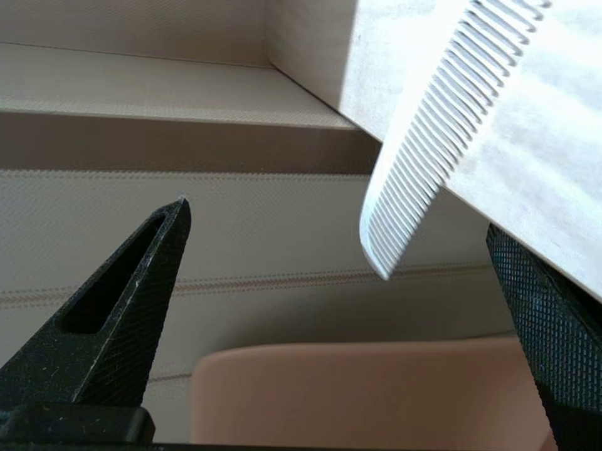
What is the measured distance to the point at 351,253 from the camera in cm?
42.9

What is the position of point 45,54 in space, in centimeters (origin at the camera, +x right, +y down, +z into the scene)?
(-12.2, -8.2, 19.6)

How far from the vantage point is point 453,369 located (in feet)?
1.208

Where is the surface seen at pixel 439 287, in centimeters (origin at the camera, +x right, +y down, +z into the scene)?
(17.5, 7.7, 50.8)

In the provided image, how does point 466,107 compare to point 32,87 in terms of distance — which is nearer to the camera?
point 466,107

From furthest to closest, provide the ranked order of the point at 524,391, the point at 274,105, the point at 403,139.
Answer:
the point at 524,391
the point at 274,105
the point at 403,139

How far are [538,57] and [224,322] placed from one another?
401 mm

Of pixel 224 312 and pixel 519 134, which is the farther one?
pixel 224 312

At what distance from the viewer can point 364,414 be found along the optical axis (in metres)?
0.404

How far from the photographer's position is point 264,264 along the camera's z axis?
1.314ft

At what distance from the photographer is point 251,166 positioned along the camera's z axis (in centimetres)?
14.5

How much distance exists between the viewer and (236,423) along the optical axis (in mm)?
398

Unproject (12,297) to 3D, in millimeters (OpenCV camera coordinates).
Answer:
(-233, 59, 332)

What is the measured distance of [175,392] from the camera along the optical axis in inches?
17.89

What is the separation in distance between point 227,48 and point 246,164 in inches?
5.45

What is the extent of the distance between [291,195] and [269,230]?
41 millimetres

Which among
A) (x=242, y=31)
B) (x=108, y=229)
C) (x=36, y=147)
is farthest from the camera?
(x=108, y=229)

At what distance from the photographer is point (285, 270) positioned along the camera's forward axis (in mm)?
415

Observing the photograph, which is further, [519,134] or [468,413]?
[468,413]

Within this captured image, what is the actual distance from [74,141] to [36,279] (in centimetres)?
26.2

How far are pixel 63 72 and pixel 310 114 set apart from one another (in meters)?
0.099

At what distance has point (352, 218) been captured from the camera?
0.405m

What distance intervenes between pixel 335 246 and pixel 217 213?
0.130 m
